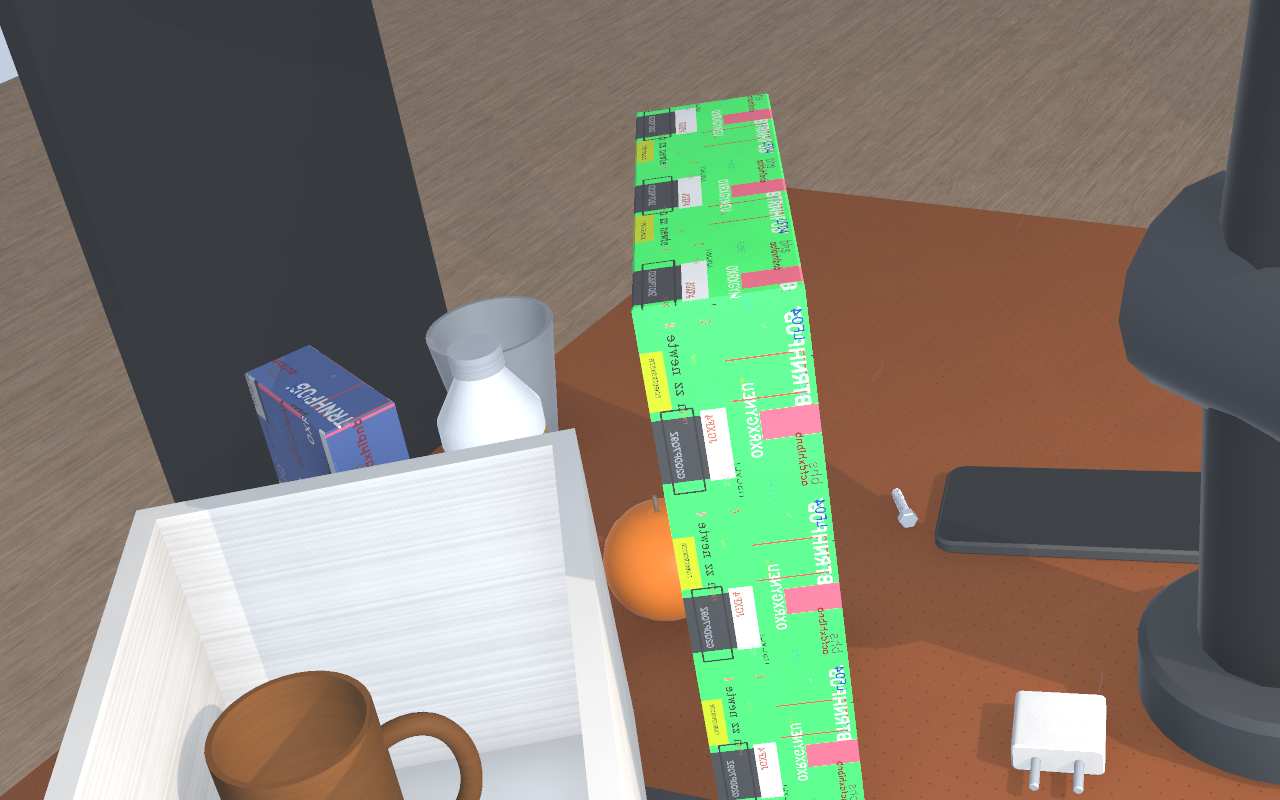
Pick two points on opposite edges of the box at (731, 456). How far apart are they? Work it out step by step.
Physical span ~ 5.8 cm
Edge pixels: (659, 466), (822, 445)
Span in pixels = sqrt((822 - 659)**2 + (466 - 445)**2) = 164 px
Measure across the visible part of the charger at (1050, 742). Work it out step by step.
Physical span ~ 4.1 cm
Edge pixels: (1012, 740), (1105, 745)
Span in pixels = sqrt((1105 - 1012)**2 + (745 - 740)**2) = 93 px
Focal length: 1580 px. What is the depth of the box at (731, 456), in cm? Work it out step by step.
Distance = focal length * physical span / span in pixels = 1580 * 5.8 / 164 = 55.9 cm
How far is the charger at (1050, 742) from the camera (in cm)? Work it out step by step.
Distance = focal length * physical span / span in pixels = 1580 * 4.1 / 93 = 69.7 cm
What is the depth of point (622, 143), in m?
3.978
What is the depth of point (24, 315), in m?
3.629
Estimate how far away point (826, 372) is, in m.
1.063
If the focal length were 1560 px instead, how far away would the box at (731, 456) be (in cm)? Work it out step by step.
Distance = focal length * physical span / span in pixels = 1560 * 5.8 / 164 = 55.2 cm
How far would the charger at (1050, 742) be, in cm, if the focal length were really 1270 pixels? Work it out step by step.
Distance = focal length * physical span / span in pixels = 1270 * 4.1 / 93 = 56.0 cm
